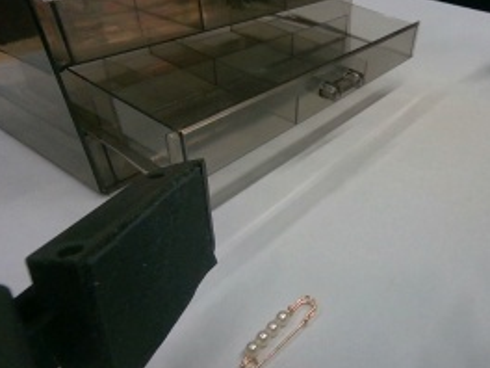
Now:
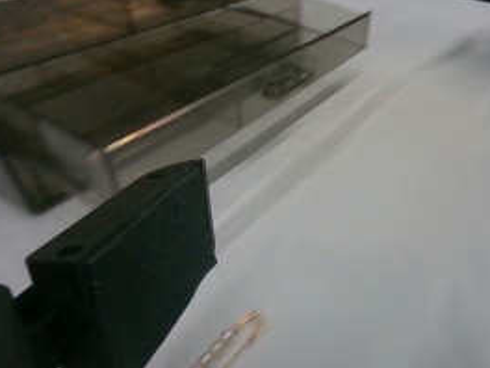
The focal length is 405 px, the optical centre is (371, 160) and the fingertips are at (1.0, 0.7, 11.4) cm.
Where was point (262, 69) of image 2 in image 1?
[319, 69]
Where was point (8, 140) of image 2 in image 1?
[89, 122]
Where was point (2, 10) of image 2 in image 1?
[84, 5]
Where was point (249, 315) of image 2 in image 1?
[303, 300]
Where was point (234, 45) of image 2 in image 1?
[288, 49]
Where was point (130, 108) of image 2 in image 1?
[191, 102]
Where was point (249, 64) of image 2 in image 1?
[302, 66]
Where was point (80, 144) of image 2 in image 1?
[157, 126]
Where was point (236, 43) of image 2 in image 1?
[290, 47]
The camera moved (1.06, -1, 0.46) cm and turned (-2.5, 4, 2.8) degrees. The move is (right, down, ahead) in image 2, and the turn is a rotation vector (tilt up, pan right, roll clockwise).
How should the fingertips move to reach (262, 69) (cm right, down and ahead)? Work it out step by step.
Same point in image 1: (319, 69)
Lens distortion: small
Without the rotation = (319, 69) rotated by (2.5, -4, -2.8) degrees = (284, 52)
Shift in x = 284 - 262 = 22 px
Pixels from centre = 284 - 371 = -87 px
Depth = (focal length * move right - pixels from centre * move ahead) / shift = (405 * 1.06 - (-87) * 0.46) / 22 = (429.3 - (-40.02)) / 22 = 469.32 / 22 = 21.3 cm
Right of the camera = (x - centre x) * depth / focal length = (262 - 371) * 21.3 / 405 = -5.7 cm
Down from the camera = (y - centre y) * depth / focal length = (69 - 160) * 21.3 / 405 = -4.8 cm
From the fingertips = (right, down, depth) - fingertips = (-5.7, -4.8, 21.3) - (1.0, 0.7, 11.4) = (-6.7, -5.5, 9.9) cm
Is that point where the fingertips would close? no
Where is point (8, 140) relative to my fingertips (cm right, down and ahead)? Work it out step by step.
Same point in image 1: (89, 122)
Lens distortion: small
Without the rotation = (89, 122) rotated by (2.5, -4, -2.8) degrees = (41, 117)
Shift in x = 41 - 8 = 33 px
Pixels from centre = 41 - 371 = -330 px
Depth = (focal length * move right - pixels from centre * move ahead) / shift = (405 * 1.06 - (-330) * 0.46) / 33 = (429.3 - (-151.8)) / 33 = 581.1 / 33 = 17.6 cm
Right of the camera ≈ -16.0 cm
Down from the camera ≈ -0.9 cm
From the fingertips = (right, down, depth) - fingertips = (-16.0, -0.9, 17.6) - (1.0, 0.7, 11.4) = (-17.0, -1.6, 6.2) cm
Is that point where the fingertips would close? no
